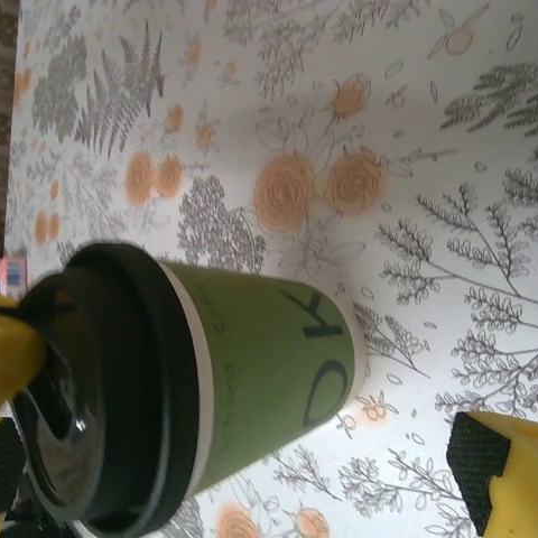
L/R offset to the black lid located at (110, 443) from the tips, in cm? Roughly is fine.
left by 3 cm
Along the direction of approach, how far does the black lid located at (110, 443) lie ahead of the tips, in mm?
5 mm
